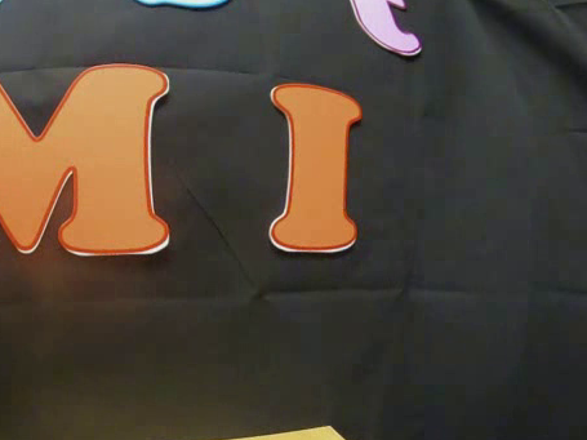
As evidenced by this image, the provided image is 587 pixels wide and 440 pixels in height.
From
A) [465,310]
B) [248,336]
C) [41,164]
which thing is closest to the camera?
[41,164]

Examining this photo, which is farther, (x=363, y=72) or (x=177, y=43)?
(x=363, y=72)

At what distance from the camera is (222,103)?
0.608 m

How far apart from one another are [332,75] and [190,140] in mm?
300

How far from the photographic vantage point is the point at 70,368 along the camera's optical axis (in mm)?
509

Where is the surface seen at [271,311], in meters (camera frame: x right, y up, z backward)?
(-0.033, -0.165, -0.649)

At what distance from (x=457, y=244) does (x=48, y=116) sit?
0.777m

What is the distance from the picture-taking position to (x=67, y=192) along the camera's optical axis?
504 millimetres

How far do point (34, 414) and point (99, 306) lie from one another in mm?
243

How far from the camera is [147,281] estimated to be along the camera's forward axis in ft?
1.837

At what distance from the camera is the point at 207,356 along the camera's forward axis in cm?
60.6

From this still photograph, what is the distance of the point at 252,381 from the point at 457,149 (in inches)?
26.41

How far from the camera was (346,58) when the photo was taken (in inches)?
28.18

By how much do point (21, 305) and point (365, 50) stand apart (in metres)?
0.788

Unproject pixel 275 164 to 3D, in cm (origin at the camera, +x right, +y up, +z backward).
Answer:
(-2.4, 9.8, -64.5)

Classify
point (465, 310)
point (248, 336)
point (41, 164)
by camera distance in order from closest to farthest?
point (41, 164) → point (248, 336) → point (465, 310)

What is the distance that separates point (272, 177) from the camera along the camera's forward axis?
0.643m

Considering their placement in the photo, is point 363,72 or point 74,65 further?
point 363,72

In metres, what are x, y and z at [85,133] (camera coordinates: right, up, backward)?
(-0.271, 0.150, -0.515)

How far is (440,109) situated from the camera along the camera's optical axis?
2.672ft

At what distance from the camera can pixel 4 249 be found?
467mm

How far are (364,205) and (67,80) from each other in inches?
20.35

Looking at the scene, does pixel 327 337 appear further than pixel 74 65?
Yes
